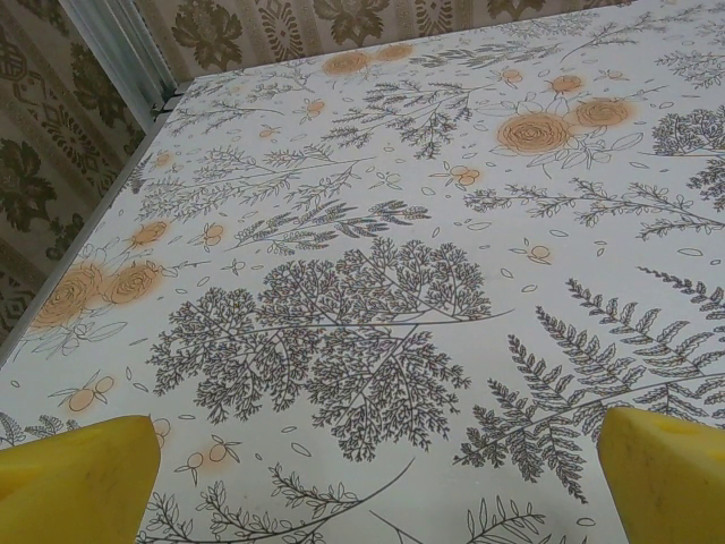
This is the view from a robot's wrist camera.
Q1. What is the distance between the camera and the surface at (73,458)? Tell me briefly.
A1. Measured from the camera, the surface at (73,458) is 7cm away.

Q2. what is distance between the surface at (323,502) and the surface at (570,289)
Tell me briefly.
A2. A string stretched from the surface at (323,502) to the surface at (570,289) would measure 13cm.

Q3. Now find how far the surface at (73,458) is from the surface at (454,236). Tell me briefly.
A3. The 3D distance between the surface at (454,236) and the surface at (73,458) comes to 18cm.

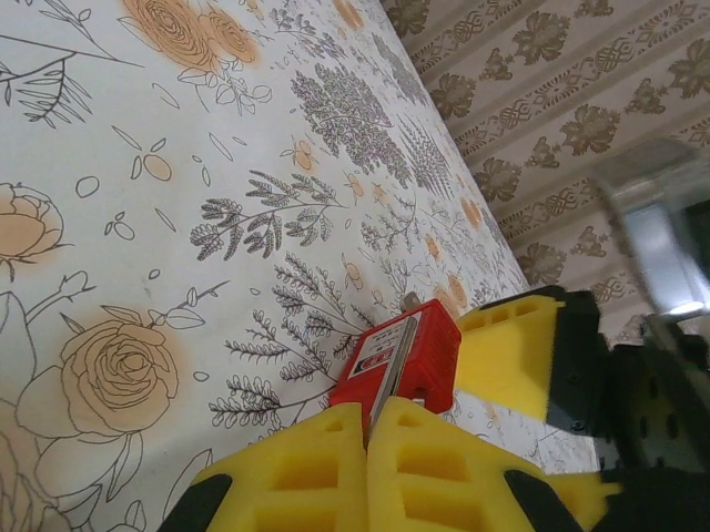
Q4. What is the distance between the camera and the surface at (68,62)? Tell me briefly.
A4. Measured from the camera, the surface at (68,62) is 12cm away.

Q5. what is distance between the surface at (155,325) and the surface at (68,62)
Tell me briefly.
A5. A string stretched from the surface at (155,325) to the surface at (68,62) would measure 8cm.

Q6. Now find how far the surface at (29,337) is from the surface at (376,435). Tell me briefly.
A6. The 3D distance between the surface at (376,435) and the surface at (29,337) comes to 7cm.

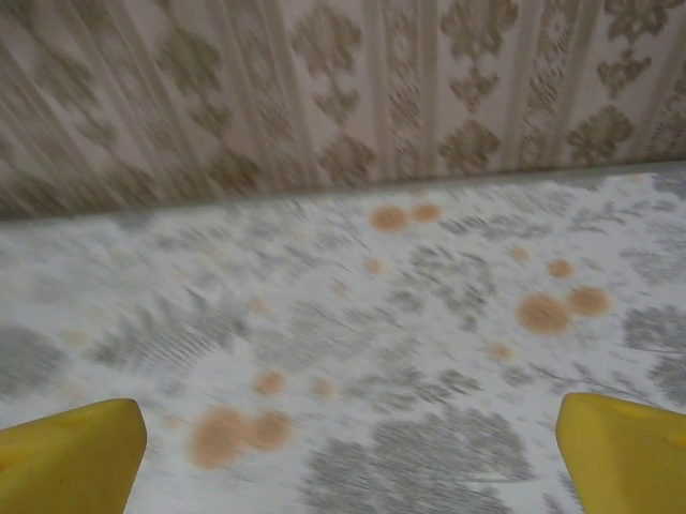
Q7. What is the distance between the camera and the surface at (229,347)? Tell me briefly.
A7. Measured from the camera, the surface at (229,347) is 38cm away.

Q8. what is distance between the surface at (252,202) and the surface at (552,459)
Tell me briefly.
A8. A string stretched from the surface at (252,202) to the surface at (552,459) would measure 40cm.

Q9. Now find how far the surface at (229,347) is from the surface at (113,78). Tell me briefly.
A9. The 3D distance between the surface at (113,78) and the surface at (229,347) comes to 31cm.

